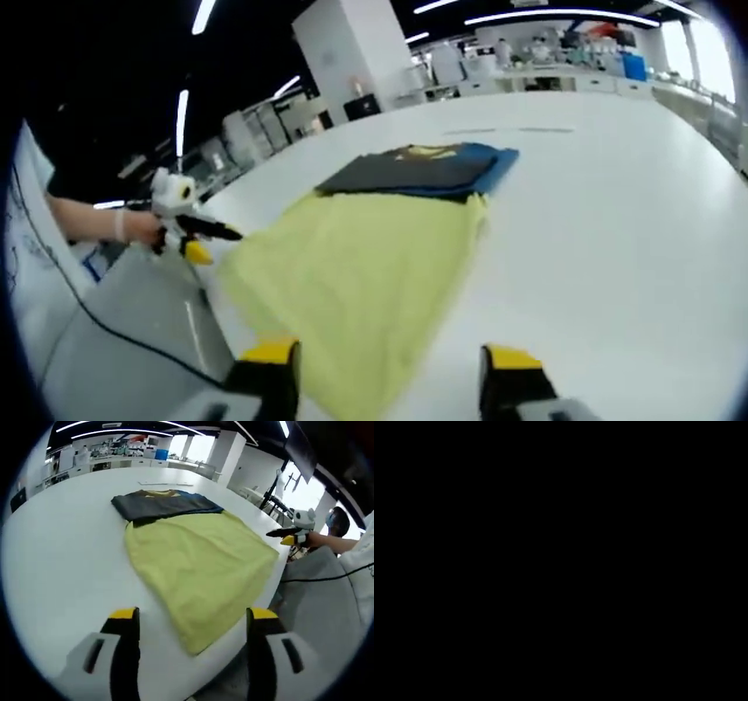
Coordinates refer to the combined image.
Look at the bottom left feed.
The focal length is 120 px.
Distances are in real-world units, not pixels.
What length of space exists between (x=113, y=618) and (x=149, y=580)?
0.078 m

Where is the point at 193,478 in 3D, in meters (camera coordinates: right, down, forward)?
(0.010, -0.576, 0.764)

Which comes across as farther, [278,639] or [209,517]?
[209,517]

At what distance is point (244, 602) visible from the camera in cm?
17.4

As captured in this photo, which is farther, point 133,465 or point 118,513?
point 133,465

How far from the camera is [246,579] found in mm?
210

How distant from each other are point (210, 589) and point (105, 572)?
0.154 metres

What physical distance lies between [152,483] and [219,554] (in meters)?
0.454

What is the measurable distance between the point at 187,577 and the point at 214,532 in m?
0.154

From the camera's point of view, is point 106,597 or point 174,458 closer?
point 106,597

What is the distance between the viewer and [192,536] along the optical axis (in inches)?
9.75

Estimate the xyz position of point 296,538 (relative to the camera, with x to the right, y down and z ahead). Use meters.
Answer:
(0.316, -0.057, 0.268)

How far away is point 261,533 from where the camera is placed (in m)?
0.405

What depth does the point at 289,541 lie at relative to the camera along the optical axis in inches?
10.65

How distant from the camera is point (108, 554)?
163 millimetres

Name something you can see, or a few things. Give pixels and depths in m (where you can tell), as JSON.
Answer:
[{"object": "yellow shirt", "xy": [199, 558], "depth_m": 0.210}, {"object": "thin white strip", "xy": [166, 483], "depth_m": 0.487}, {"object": "white table", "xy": [53, 555]}]

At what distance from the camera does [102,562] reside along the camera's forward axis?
14.9 cm

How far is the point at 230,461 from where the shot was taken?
3.304 metres
